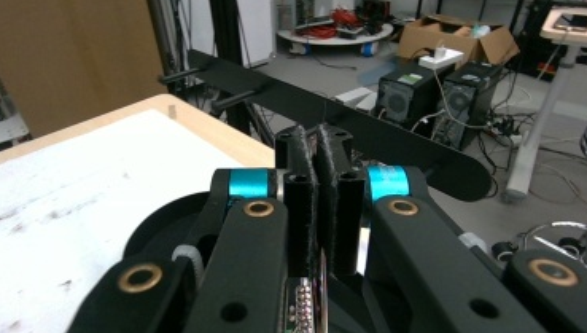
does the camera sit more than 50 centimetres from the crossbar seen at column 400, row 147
no
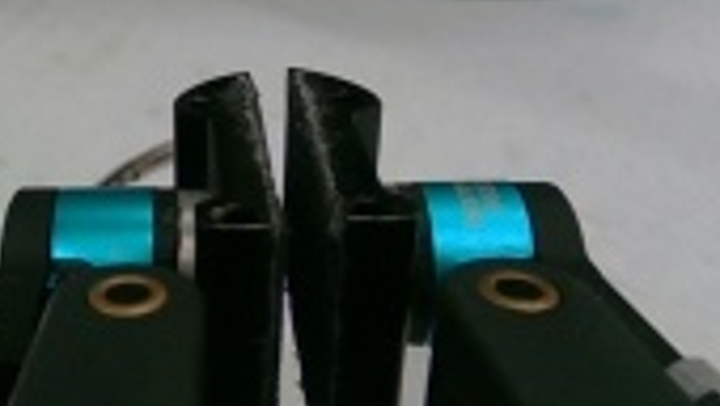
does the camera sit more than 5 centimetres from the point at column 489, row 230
yes
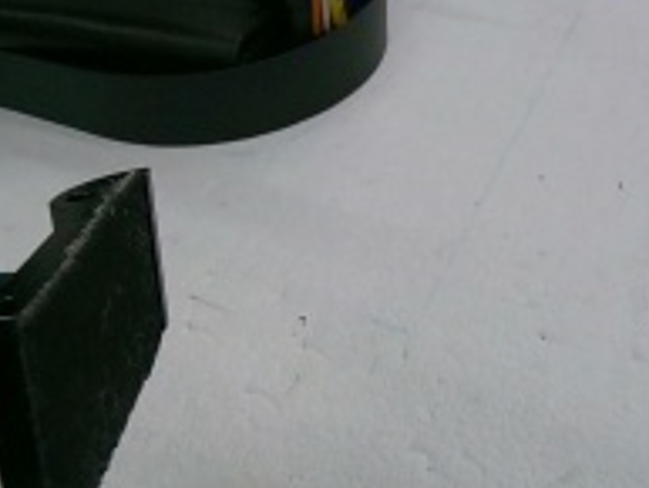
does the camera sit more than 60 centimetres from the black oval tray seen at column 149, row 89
no
